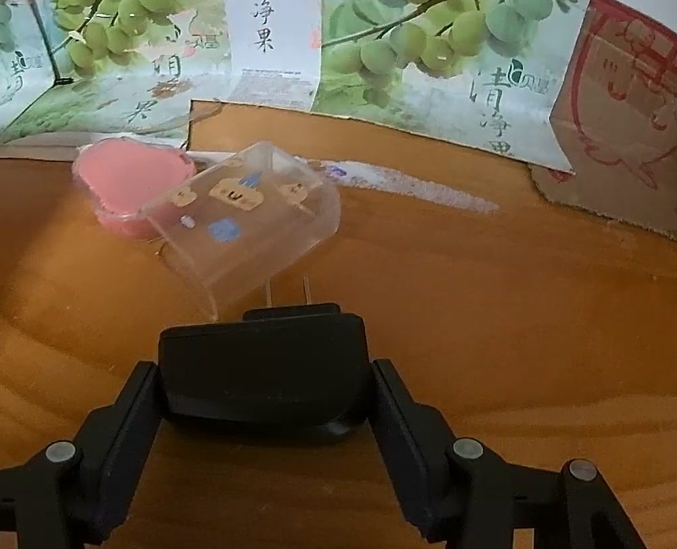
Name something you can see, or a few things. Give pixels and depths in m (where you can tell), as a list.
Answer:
- pink lid (133, 184): 0.157 m
- clear plastic box (247, 224)
- black plug adapter (263, 371): 0.102 m
- worktop (495, 325): 0.150 m

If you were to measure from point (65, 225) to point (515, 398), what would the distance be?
20.1 centimetres

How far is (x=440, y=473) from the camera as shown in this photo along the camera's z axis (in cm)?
7.3

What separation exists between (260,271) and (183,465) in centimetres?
6.8

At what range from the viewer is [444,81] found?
23.4 centimetres

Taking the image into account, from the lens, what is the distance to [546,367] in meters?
0.141

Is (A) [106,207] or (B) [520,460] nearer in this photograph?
(B) [520,460]

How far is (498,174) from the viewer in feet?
0.669

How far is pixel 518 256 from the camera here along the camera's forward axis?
172 millimetres

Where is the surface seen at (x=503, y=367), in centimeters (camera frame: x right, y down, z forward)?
(6.1, 3.3, 14.0)

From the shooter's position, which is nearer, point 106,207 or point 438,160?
point 106,207

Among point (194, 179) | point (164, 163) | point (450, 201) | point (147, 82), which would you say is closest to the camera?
point (194, 179)

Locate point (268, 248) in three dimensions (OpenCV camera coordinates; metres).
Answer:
(-0.023, -0.008, 0.133)

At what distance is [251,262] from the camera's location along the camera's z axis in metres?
0.130

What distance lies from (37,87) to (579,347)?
390 millimetres

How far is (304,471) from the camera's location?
0.113 metres

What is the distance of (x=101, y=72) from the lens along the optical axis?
243 mm

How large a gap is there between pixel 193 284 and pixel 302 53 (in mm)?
177
